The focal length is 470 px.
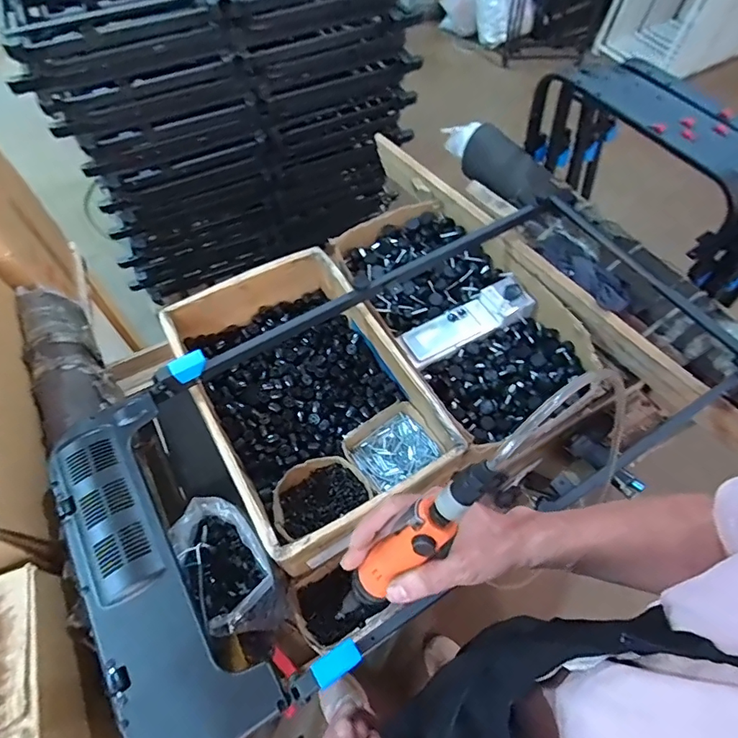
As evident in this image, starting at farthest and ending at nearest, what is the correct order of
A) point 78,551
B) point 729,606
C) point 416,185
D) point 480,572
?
point 416,185 → point 78,551 → point 480,572 → point 729,606

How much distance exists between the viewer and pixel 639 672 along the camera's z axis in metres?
0.30

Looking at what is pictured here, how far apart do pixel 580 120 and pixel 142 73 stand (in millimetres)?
1124

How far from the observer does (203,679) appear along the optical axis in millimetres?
554

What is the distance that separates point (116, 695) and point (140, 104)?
134.8cm

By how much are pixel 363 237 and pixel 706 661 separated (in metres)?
0.96

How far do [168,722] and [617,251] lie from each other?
101.3cm

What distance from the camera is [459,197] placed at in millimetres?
1057

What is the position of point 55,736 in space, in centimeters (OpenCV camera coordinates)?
(-36.1, 42.2, 54.5)

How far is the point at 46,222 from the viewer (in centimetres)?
116.3

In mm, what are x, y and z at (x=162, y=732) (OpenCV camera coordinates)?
(-228, 402, 525)

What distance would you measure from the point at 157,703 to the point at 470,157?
4.029 ft

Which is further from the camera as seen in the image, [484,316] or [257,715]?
[484,316]

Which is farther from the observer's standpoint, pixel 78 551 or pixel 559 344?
pixel 559 344

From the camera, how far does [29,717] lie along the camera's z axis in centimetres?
53.3

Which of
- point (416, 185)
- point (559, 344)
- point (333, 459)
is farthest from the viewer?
point (416, 185)

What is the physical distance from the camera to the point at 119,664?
1.827 feet

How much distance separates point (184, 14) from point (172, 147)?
0.36 metres

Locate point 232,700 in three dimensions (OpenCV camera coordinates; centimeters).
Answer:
(-15.5, 37.8, 54.0)

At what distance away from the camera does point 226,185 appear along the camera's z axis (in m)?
1.64

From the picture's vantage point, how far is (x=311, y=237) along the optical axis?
213.5 cm

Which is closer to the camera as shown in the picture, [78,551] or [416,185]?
[78,551]

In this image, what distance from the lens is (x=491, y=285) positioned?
39.69 inches
